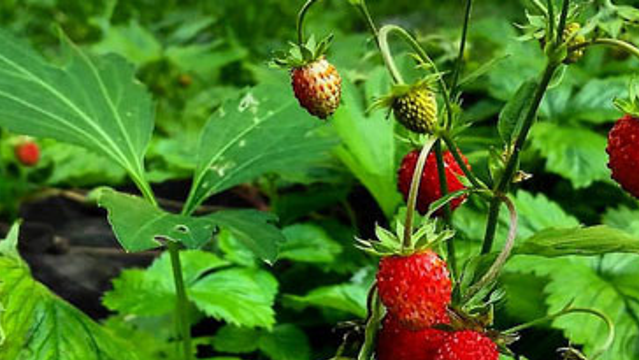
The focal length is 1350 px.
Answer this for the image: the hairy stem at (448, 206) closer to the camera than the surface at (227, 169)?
Yes.
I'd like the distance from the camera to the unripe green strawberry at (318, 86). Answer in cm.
19.4
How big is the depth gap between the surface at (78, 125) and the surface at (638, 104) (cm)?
5.8
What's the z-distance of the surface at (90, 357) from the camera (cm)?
23.0
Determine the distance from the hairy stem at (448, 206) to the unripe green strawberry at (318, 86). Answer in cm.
2.8
